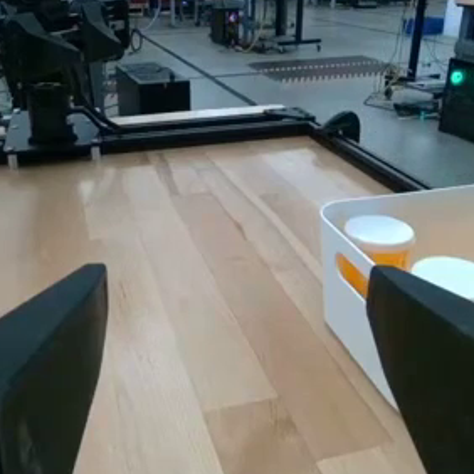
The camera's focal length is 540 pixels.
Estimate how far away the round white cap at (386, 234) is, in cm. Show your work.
True span ≈ 4.3 cm
Opposite edges: (347, 234), (414, 234)
Span in the image = 414 − 347 = 67 px
Distance from the camera = focal length × true span ÷ span in the image = 540 × 4.3 ÷ 67 = 34.7 cm
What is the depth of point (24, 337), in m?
0.074
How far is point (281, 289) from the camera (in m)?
0.433
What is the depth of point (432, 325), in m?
0.083
